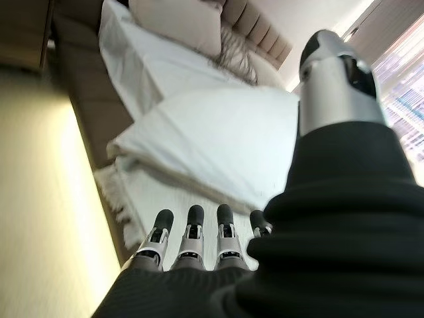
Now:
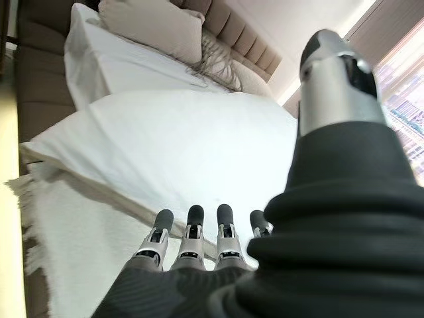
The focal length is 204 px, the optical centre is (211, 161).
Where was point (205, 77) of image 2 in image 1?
[225, 69]
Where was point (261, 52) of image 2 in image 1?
[273, 40]
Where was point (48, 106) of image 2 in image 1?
[102, 104]
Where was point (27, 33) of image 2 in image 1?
[64, 30]
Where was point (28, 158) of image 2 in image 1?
[114, 153]
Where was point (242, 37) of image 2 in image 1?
[257, 26]
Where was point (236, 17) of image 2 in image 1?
[251, 7]
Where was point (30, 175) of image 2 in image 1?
[114, 167]
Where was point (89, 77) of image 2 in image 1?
[134, 76]
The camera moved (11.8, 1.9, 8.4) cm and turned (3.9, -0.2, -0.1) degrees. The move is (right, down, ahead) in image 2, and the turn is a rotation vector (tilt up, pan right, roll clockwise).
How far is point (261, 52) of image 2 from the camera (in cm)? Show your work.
Same point in image 1: (273, 40)
Lens distortion: small
Corrected for the turn = (273, 40) rotated by (-3.9, 0.2, 0.1) degrees = (272, 58)
Disparity in x = 272 - 261 = 11 px
Pixels from centre = 272 - 211 = 61 px
Depth = (focal length · move right - pixels from centre · move ahead) / disparity = (204 · 11.8 - 61 · 8.4) / 11 = (2407.2 - 512.4) / 11 = 1894.8 / 11 = 172.3 cm
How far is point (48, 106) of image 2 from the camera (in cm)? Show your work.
Same point in image 1: (102, 104)
Lens distortion: small
Corrected for the turn = (102, 104) rotated by (-3.9, 0.2, 0.1) degrees = (105, 119)
Disparity in x = 105 - 48 = 57 px
Pixels from centre = 105 - 211 = -106 px
Depth = (focal length · move right - pixels from centre · move ahead) / disparity = (204 · 11.8 - (-106) · 8.4) / 57 = (2407.2 - (-890.4)) / 57 = 3297.6 / 57 = 57.9 cm
